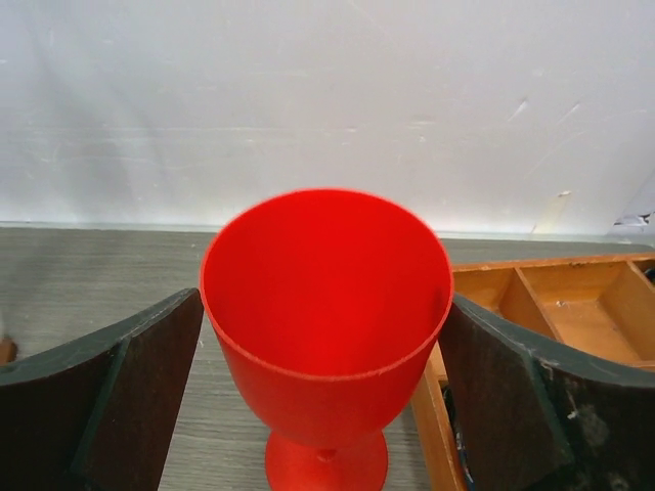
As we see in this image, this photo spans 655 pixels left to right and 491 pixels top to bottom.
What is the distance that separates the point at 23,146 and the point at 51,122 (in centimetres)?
4.7

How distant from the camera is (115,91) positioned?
339 mm

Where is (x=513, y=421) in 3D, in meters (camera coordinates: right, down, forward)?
(0.043, 0.038, 0.089)

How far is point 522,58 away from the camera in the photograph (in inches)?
11.87

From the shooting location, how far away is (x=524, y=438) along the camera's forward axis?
3.30 inches

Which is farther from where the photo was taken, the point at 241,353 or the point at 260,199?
the point at 260,199

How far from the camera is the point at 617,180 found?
1.192 ft

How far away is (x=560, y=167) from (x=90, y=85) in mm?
416

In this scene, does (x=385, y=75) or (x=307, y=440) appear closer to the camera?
(x=307, y=440)

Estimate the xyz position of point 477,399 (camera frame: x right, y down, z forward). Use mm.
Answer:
(42, 41, 109)

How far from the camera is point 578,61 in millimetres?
301

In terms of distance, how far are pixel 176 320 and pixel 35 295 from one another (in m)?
0.297

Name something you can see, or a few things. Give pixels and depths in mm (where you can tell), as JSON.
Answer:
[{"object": "orange tray", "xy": [532, 264], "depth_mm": 291}, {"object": "red glass", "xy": [325, 399]}]

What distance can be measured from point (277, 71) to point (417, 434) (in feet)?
0.931

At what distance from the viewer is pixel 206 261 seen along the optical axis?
0.124m

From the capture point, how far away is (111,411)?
0.285ft

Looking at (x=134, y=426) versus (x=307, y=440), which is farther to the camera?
(x=307, y=440)

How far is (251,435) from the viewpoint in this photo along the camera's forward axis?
25.2cm
